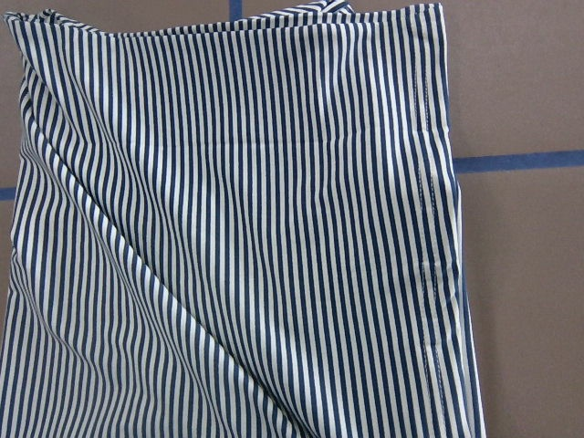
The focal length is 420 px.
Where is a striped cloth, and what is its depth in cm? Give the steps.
Location: (235, 266)
Endpoints: (14, 219), (460, 219)
Size in pixels = 460 − 14 = 446 px
True size ≈ 30.2 cm
Distance from the camera = focal length × true size ÷ size in pixels = 420 × 30.2 ÷ 446 = 28.4 cm
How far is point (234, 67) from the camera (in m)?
0.291
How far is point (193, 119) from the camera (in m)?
0.295
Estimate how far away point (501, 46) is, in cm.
27.1
